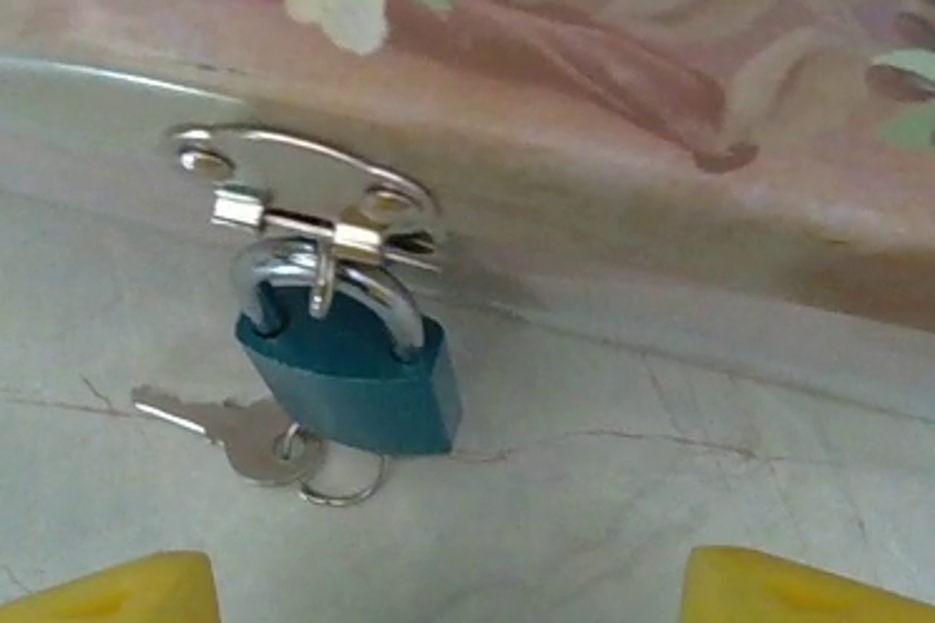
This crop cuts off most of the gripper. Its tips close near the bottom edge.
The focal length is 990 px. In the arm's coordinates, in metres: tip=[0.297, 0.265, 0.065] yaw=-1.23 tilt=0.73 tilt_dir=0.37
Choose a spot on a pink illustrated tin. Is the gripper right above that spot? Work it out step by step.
Pink illustrated tin: at (694, 1)
Spot straight below the gripper: (453, 566)
Gap right in the picture ≈ 0.020 m
Gap up in the picture ≈ 0.045 m
Picture right, in the arm's axes = (cos(yaw), sin(yaw)) = (cos(-1.23), sin(-1.23)) = (0.334, -0.942)
Picture up, in the arm's axes = (-sin(yaw), cos(yaw)) = (0.942, 0.334)
Move = gap right × picture right + gap up × picture up = 0.020 × (0.334, -0.942) + 0.045 × (0.942, 0.334) = (0.049, -0.004) m
Goal = tip + move = (0.297, 0.265) + (0.049, -0.004) = (0.346, 0.261) m
Length of the move = √(0.049² + (-0.004)²) = 0.049 m
Lined up (within 0.02 m)? 0.049 ≥ 0.02, so no
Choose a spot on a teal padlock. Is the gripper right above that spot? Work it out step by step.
Teal padlock: at (348, 368)
Spot straight below the gripper: (453, 566)
Gap right in the picture ≈ -0.011 m
Gap up in the picture ≈ 0.024 m
Picture right, in the arm's axes = (cos(yaw), sin(yaw)) = (cos(-1.23), sin(-1.23)) = (0.334, -0.942)
Picture up, in the arm's axes = (-sin(yaw), cos(yaw)) = (0.942, 0.334)
Move = gap right × picture right + gap up × picture up = -0.011 × (0.334, -0.942) + 0.024 × (0.942, 0.334) = (0.019, 0.018) m
Goal = tip + move = (0.297, 0.265) + (0.019, 0.018) = (0.316, 0.283) m
Length of the move = √(0.019² + 0.018²) = 0.026 m
Lined up (within 0.02 m)? 0.026 ≥ 0.02, so no
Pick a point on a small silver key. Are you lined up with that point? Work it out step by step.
Small silver key: at (222, 433)
Spot straight below the gripper: (453, 566)
Gap right in the picture ≈ -0.034 m
Gap up in the picture ≈ 0.020 m
Picture right, in the arm's axes = (cos(yaw), sin(yaw)) = (cos(-1.23), sin(-1.23)) = (0.334, -0.942)
Picture up, in the arm's axes = (-sin(yaw), cos(yaw)) = (0.942, 0.334)
Move = gap right × picture right + gap up × picture up = -0.034 × (0.334, -0.942) + 0.020 × (0.942, 0.334) = (0.007, 0.039) m
Goal = tip + move = (0.297, 0.265) + (0.007, 0.039) = (0.304, 0.304) m
Length of the move = √(0.007² + 0.039²) = 0.040 m
Lined up (within 0.02 m)? 0.040 ≥ 0.02, so no
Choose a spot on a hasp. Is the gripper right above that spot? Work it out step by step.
Hasp: at (305, 214)
Spot straight below the gripper: (453, 566)
Gap right in the picture ≈ -0.012 m
Gap up in the picture ≈ 0.035 m
Picture right, in the arm's axes = (cos(yaw), sin(yaw)) = (cos(-1.23), sin(-1.23)) = (0.334, -0.942)
Picture up, in the arm's axes = (-sin(yaw), cos(yaw)) = (0.942, 0.334)
Move = gap right × picture right + gap up × picture up = -0.012 × (0.334, -0.942) + 0.035 × (0.942, 0.334) = (0.029, 0.023) m
Goal = tip + move = (0.297, 0.265) + (0.029, 0.023) = (0.326, 0.288) m
Length of the move = √(0.029² + 0.023²) = 0.037 m
Lined up (within 0.02 m)? 0.037 ≥ 0.02, so no
